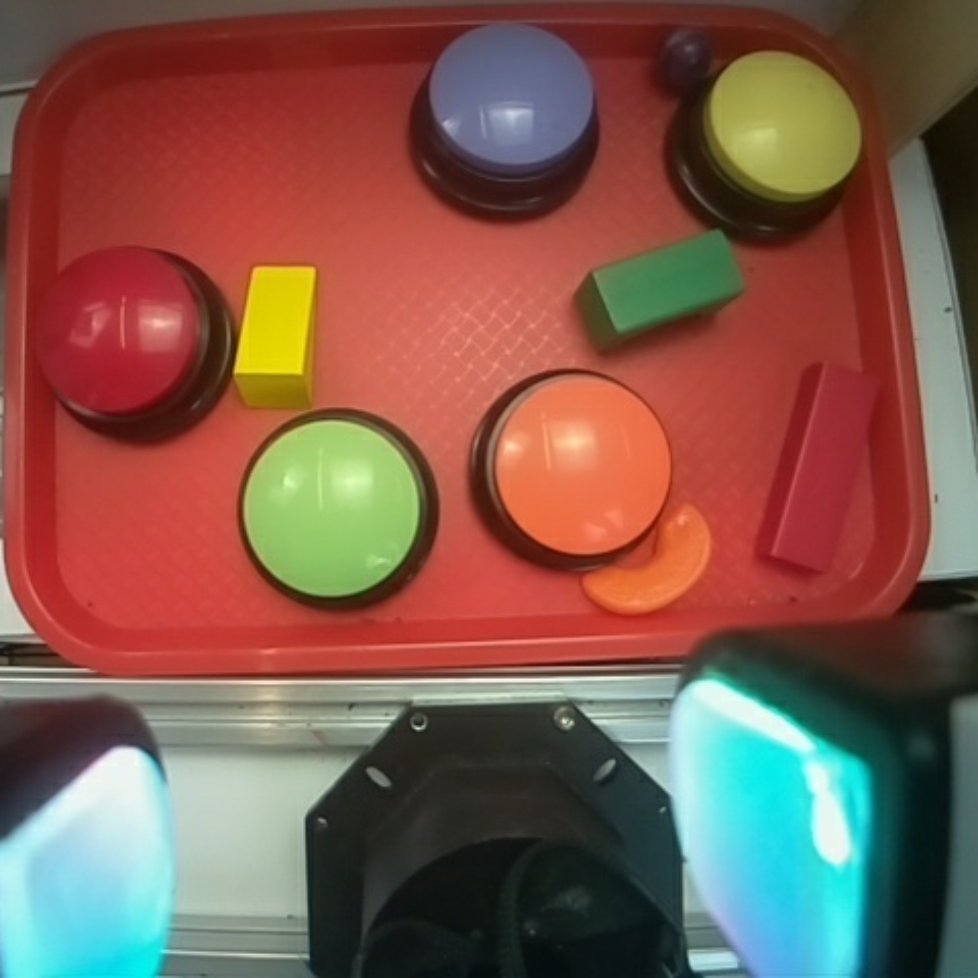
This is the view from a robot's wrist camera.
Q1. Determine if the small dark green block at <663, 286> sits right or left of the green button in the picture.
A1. right

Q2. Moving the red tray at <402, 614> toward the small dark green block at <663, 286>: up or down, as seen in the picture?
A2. up

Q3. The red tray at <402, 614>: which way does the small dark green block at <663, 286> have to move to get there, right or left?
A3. left

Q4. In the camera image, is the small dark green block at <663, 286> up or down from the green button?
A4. up

